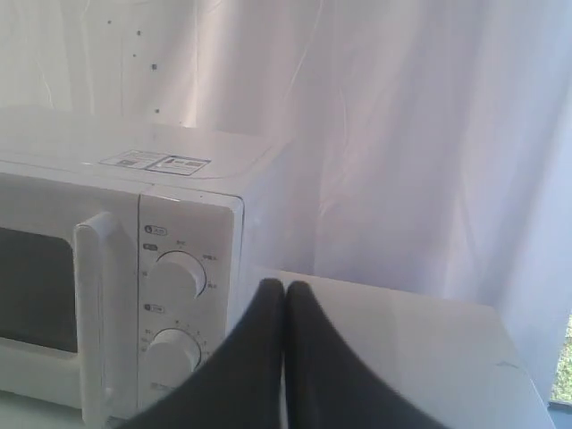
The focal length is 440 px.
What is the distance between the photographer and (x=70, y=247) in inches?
15.42

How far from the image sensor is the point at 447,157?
754 millimetres

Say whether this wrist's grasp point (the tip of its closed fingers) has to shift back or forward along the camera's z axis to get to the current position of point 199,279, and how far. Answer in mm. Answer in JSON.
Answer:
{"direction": "forward", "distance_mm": 246}

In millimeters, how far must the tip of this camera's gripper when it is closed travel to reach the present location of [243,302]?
338

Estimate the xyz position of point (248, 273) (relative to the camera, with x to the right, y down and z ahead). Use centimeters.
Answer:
(-3.7, 8.0, 44.7)

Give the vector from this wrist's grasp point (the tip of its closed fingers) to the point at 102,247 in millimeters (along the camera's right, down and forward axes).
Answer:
(-145, 9, 233)

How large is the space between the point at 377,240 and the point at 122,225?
1.820ft

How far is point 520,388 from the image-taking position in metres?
0.578

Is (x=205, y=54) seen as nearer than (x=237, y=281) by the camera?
No

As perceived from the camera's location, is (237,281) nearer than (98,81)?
Yes

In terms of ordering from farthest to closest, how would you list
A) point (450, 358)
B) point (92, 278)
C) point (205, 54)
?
1. point (205, 54)
2. point (450, 358)
3. point (92, 278)

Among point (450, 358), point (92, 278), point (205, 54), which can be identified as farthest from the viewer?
point (205, 54)

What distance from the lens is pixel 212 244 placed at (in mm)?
362

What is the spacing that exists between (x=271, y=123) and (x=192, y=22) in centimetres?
21.9

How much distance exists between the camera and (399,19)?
2.314 feet

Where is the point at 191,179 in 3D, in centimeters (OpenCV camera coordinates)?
(-8.6, -1.5, 40.8)

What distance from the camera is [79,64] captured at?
844 millimetres

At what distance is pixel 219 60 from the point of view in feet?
2.559

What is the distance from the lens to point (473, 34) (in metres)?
0.689

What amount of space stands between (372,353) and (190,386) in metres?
0.597

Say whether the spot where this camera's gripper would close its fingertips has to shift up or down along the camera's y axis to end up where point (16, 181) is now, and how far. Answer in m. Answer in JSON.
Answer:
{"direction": "up", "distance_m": 0.044}

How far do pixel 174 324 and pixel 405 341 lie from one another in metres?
0.390

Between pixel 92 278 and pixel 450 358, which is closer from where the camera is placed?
pixel 92 278

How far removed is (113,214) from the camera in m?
0.369

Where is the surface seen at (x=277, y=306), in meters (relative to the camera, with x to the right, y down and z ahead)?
(-0.002, 0.025, 0.099)

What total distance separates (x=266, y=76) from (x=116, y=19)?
295 millimetres

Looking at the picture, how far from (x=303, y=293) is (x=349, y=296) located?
2.228 ft
